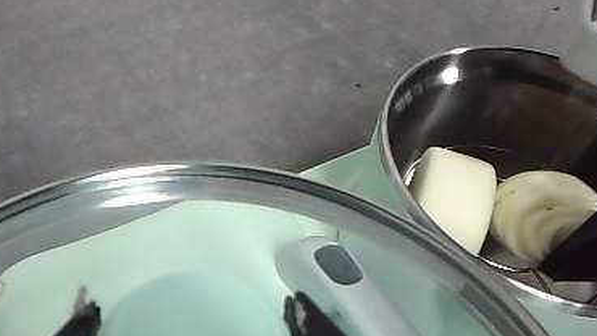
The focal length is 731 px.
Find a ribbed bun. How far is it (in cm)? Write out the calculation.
Pixel: (538, 212)
Edge pixels: (501, 244), (570, 176)
Apparent span = sqrt((570 - 501)**2 + (244 - 176)**2) = 97 px
Actual span ~ 4.8 cm
Distance from the camera = focal length * actual span / apparent span = 731 * 4.8 / 97 = 36.2 cm
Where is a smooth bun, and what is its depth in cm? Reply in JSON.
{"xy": [453, 196], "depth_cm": 35.2}
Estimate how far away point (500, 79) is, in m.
0.39
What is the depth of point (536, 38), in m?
0.62
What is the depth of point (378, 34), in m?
0.61
